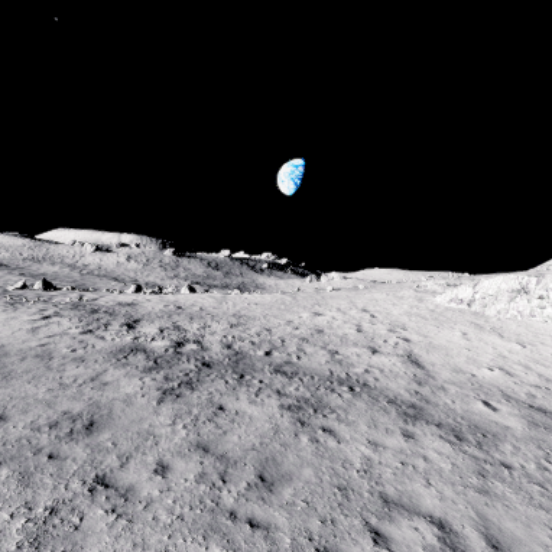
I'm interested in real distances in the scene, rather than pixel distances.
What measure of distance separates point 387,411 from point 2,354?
1229cm

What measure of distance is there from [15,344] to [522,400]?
1715 cm

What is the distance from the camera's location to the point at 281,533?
7.66 metres

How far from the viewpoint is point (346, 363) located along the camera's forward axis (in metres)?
17.6

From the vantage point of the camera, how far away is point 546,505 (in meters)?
8.83

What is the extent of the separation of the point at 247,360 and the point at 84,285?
6052 centimetres

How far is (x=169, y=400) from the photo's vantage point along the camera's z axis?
1275cm

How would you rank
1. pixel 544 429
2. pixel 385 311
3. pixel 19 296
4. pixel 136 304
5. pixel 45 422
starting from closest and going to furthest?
pixel 45 422, pixel 544 429, pixel 385 311, pixel 136 304, pixel 19 296

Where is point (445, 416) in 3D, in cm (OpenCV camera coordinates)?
(469, 382, 1277)

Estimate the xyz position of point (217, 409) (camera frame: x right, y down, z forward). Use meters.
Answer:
(-1.43, 3.37, 12.39)

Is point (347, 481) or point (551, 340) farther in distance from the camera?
point (551, 340)

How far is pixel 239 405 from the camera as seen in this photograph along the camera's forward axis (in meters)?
12.8

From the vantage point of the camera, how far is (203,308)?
32883mm

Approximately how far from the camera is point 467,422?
12410 millimetres

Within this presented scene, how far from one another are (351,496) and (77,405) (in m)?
6.92

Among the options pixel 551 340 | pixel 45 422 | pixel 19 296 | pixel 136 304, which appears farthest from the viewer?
pixel 19 296

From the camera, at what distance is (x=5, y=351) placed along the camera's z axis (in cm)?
1632

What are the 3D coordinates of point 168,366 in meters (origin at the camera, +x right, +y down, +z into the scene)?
(-3.48, 2.93, 16.01)

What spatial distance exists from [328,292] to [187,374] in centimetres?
2662

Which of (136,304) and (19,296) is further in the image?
(19,296)

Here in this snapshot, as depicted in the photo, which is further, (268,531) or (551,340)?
(551,340)

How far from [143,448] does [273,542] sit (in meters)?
3.72

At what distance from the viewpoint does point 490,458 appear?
10.5 meters
